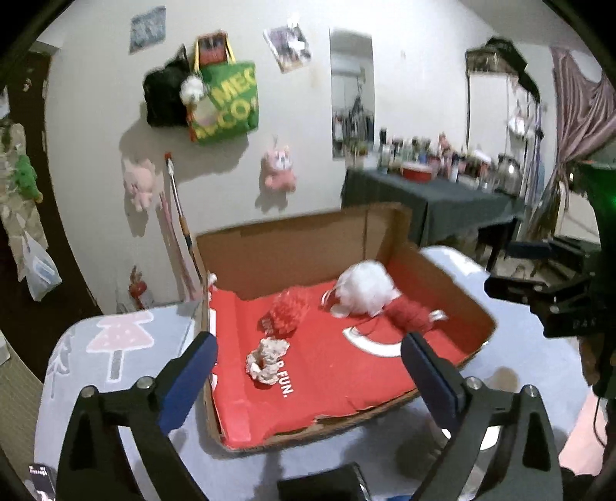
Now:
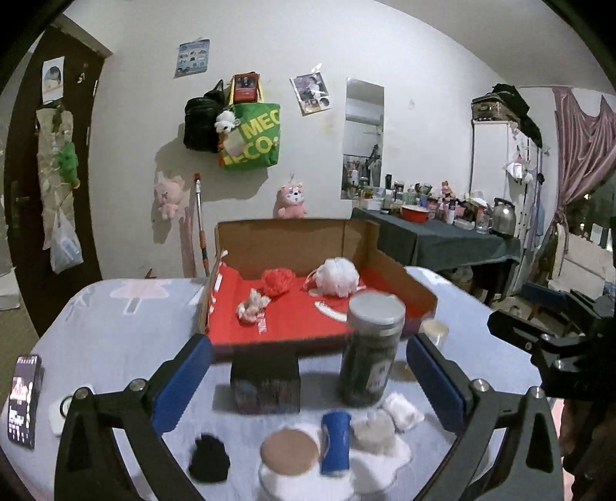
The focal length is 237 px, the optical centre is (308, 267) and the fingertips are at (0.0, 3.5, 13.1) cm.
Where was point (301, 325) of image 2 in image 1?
[335, 372]
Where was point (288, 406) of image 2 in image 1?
out of view
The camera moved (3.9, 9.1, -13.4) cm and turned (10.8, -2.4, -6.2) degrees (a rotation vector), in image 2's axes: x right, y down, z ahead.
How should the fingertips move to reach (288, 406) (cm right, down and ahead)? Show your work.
Same point in image 1: out of view, so can't triangulate
Depth by eye ≈ 21.7 cm
Right of the camera ≈ -2.0 cm
Down from the camera ≈ 14.5 cm
Offset = (right, down, depth) − fingertips = (-2.0, 14.5, 21.7) − (0.0, 3.5, 13.1) = (-2.0, 11.0, 8.6) cm
Between the fingers? no
